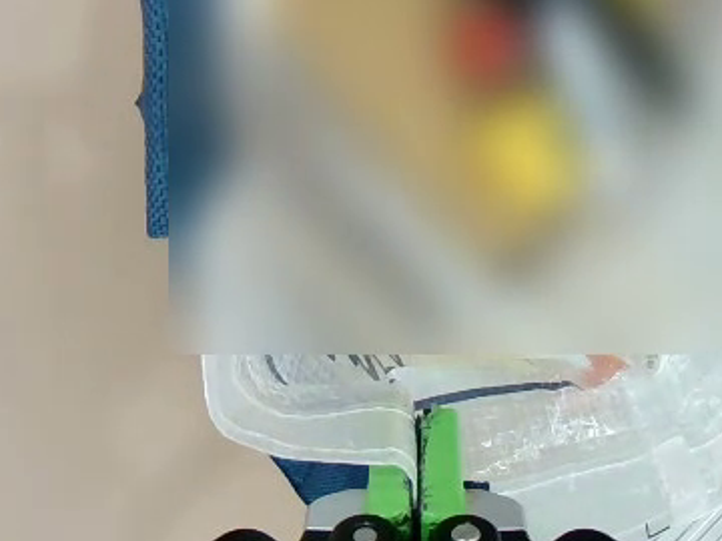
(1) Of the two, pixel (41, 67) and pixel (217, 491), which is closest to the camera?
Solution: Pixel (41, 67).
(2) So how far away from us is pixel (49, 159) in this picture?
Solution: 13.5 inches.
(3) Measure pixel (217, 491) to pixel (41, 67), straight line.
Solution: 10.0 inches.
